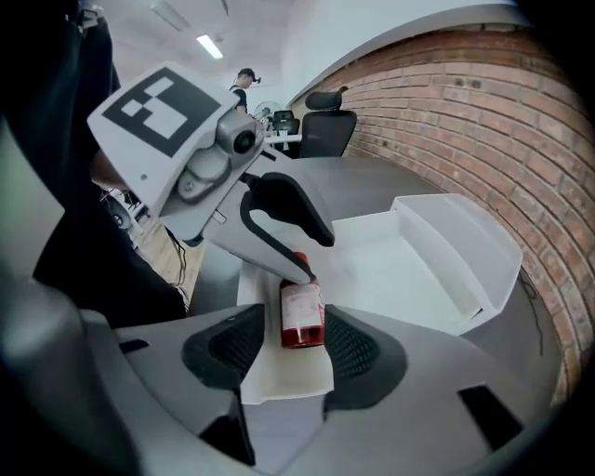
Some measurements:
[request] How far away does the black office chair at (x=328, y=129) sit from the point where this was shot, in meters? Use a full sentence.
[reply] The distance between the lens and the black office chair at (x=328, y=129) is 0.790 m.
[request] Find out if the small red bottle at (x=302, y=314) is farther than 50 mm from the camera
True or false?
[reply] true
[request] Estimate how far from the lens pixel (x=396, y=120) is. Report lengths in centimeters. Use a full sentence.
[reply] Pixel (x=396, y=120) is at a depth of 53.0 cm.
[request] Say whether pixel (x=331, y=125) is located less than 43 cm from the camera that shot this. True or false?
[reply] false
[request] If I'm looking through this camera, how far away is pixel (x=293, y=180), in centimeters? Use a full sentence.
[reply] From where the picture was taken, pixel (x=293, y=180) is about 13.4 cm away.
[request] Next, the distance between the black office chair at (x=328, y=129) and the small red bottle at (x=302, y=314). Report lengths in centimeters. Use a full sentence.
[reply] The black office chair at (x=328, y=129) and the small red bottle at (x=302, y=314) are 105.6 cm apart.
